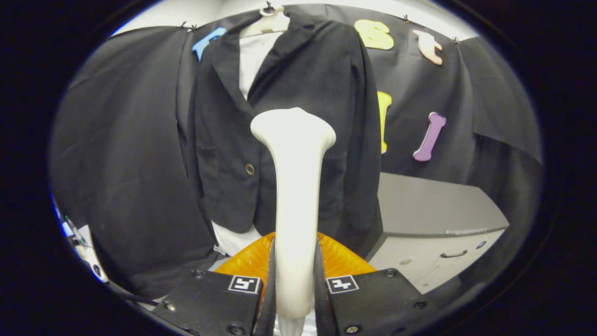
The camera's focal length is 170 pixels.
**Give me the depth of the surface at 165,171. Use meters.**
0.746 m.

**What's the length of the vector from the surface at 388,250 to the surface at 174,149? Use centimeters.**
109.8 cm.

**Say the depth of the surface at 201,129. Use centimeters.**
34.0 cm.

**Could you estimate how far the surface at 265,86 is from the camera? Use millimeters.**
275 mm.

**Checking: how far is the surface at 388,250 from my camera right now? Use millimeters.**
268 mm.

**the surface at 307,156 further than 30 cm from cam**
Nope.

